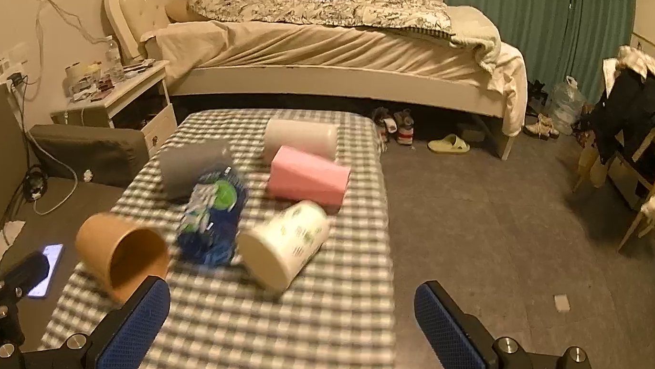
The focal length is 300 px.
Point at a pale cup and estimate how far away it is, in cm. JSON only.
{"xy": [301, 137], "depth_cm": 41.0}
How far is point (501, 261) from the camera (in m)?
0.865
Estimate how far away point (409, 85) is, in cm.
119.5
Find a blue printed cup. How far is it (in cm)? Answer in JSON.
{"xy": [212, 221], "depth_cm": 29.0}
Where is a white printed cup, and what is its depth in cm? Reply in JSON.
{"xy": [283, 249], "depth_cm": 26.6}
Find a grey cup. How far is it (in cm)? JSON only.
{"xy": [195, 169], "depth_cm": 37.9}
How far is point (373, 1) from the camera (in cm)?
134.7
